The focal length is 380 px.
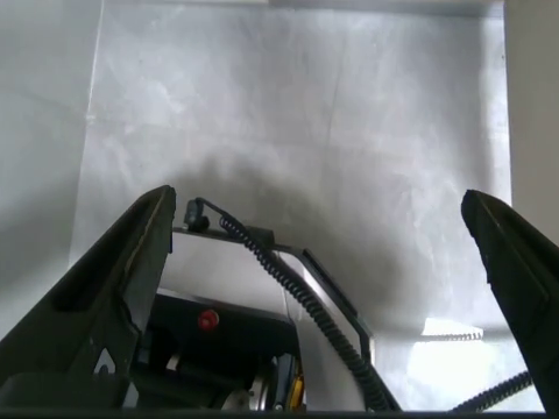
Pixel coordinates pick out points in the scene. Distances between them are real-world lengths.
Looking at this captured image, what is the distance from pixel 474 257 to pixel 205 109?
1.996ft

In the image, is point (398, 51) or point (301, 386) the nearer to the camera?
point (301, 386)

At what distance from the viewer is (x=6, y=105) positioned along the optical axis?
693mm

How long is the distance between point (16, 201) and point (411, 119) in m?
0.77

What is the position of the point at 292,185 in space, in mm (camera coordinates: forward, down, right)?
(771, -49, 27)

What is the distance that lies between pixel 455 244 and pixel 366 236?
0.17 meters

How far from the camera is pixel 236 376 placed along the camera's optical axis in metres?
0.52

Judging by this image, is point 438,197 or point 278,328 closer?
point 278,328

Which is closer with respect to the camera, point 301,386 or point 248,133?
point 301,386

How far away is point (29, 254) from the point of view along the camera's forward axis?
0.81 m

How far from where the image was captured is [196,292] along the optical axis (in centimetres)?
55.1

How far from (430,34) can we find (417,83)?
0.301 ft

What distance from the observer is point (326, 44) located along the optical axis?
2.440 ft

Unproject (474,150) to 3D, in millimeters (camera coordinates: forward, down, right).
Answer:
(685, -108, 357)

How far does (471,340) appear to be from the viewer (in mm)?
712

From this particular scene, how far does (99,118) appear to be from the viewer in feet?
2.84

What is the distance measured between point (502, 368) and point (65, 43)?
3.484 ft

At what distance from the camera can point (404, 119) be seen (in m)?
0.71

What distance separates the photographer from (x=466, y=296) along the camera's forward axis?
706mm

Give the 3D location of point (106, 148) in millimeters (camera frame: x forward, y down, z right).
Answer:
(868, -138, -387)

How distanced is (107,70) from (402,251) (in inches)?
29.06
